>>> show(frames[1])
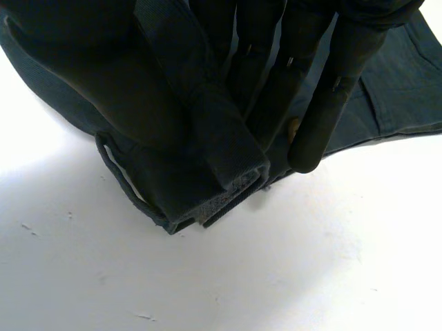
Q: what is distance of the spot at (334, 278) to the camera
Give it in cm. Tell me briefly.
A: 20.7 centimeters or so.
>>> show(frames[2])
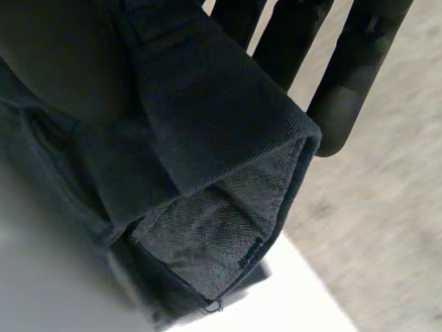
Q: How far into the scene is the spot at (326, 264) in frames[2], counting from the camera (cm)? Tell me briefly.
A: I'd say 61.2 centimeters.
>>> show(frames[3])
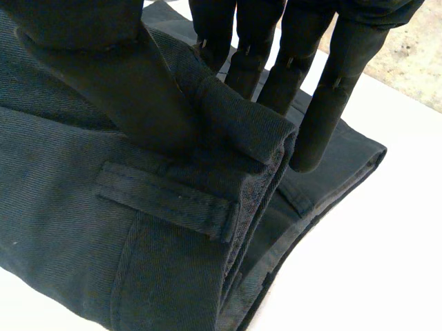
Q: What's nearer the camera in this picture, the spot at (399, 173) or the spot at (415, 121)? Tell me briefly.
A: The spot at (399, 173) is the nearer one.
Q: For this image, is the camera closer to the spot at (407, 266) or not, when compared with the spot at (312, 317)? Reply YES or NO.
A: NO
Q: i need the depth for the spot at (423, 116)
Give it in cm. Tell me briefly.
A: That's 52.3 centimeters.
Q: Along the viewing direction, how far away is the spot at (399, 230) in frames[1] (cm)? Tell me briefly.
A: 22.9 centimeters from the camera.
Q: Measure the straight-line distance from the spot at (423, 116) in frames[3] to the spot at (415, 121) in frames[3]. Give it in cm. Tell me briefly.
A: Best guess: 3.5 centimeters.
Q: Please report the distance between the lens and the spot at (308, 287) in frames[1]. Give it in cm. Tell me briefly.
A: That's 20.2 centimeters.
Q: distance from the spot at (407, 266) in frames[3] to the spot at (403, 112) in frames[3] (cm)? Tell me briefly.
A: Around 32.1 centimeters, point to point.
